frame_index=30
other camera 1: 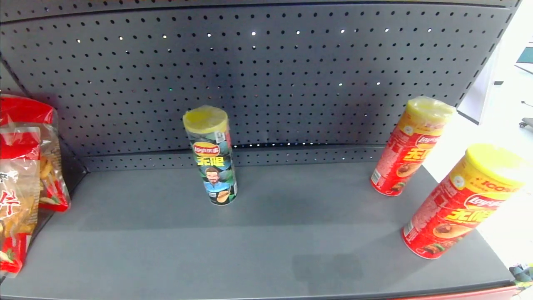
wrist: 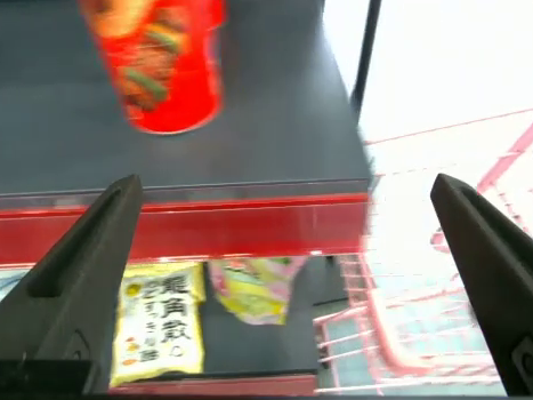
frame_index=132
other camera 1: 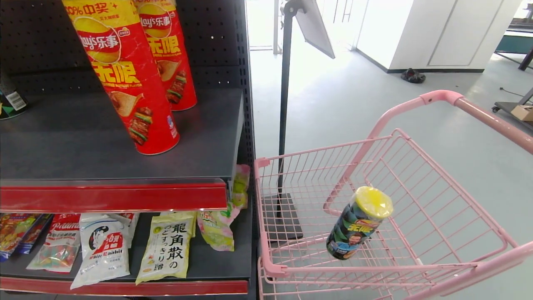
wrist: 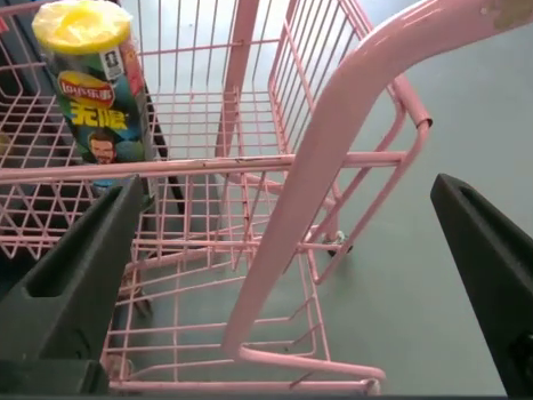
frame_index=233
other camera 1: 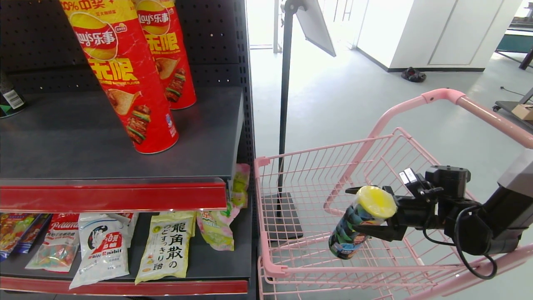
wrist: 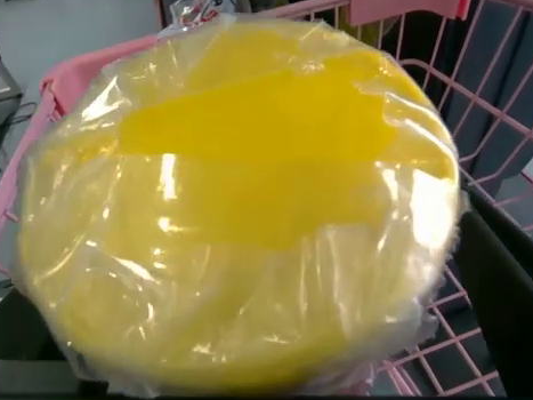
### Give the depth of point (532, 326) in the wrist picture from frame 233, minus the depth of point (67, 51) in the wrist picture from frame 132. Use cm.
-17.9cm

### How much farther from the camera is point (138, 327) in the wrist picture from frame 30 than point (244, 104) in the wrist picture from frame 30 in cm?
around 27.6cm

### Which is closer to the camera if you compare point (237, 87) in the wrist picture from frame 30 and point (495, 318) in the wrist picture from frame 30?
point (495, 318) in the wrist picture from frame 30

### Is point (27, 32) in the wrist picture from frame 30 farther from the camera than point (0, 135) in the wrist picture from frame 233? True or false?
false

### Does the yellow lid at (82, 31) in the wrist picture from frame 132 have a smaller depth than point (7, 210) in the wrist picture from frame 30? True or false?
false

